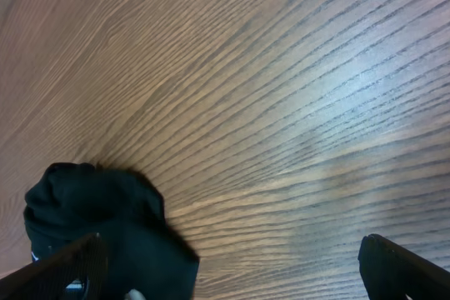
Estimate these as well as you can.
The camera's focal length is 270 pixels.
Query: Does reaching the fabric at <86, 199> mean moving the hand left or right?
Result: left
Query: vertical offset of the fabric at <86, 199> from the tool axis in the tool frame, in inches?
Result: down 3.7
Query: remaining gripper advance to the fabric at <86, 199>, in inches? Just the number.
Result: 6.3
